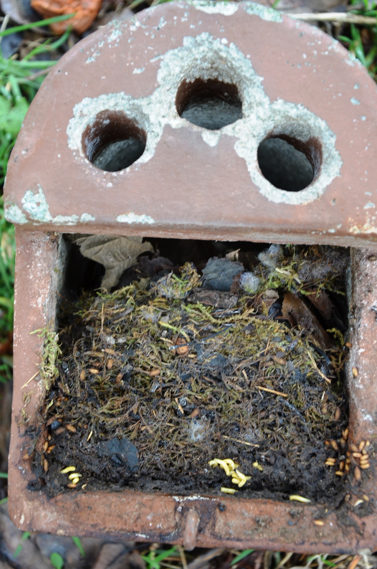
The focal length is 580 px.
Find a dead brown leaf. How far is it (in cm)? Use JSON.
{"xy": [111, 253], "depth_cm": 25.8}
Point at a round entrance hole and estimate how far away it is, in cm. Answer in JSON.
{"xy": [209, 103], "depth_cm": 25.2}
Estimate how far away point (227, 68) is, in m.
0.214
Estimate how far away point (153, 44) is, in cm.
21.2
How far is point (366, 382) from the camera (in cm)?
23.0
